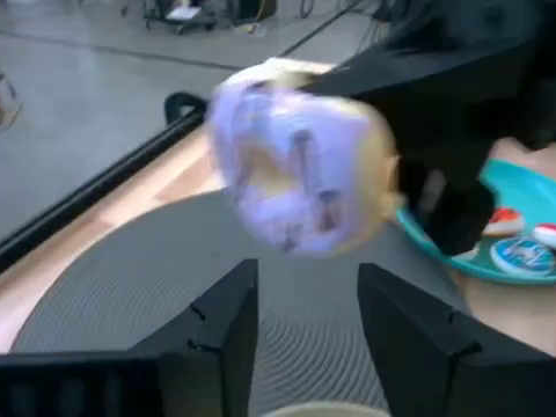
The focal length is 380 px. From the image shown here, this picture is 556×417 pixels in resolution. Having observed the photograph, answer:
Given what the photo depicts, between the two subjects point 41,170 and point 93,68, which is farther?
point 93,68

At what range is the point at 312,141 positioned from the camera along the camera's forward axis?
116 millimetres

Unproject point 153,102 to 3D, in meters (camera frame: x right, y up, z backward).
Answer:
(-0.929, 0.790, -2.797)

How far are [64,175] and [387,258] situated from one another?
85.30 inches

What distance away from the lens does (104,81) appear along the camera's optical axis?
10.333 feet

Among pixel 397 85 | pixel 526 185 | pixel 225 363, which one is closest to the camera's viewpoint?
pixel 225 363

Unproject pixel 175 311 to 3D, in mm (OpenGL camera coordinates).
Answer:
(-89, -89, -323)

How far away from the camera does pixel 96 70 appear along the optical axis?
338.2cm

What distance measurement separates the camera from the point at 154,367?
35mm

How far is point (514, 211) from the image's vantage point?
0.38 metres

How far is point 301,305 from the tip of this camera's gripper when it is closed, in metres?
0.23

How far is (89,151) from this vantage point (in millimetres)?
2281

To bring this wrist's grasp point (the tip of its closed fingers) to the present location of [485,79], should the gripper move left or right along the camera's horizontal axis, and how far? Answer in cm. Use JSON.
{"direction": "right", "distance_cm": 6.0}

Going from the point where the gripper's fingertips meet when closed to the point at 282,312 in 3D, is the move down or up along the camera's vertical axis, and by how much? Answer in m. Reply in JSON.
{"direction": "down", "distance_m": 0.069}

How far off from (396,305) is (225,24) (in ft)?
15.45

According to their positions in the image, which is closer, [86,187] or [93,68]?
[86,187]

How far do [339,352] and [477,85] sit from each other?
0.740ft

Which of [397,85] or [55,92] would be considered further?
[55,92]

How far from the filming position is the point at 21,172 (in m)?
2.13

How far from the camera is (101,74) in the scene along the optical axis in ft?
10.74

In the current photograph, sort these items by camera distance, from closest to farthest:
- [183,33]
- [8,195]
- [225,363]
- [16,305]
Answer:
[225,363]
[16,305]
[8,195]
[183,33]

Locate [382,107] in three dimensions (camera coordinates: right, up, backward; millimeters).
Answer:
(37, 36, -133)

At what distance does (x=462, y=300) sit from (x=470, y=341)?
0.977 ft

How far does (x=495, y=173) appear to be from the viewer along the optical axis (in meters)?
0.45

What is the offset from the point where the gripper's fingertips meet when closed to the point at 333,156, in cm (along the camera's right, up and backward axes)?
(0.6, 3.6, -0.3)

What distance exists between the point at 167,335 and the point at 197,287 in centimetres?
28.9
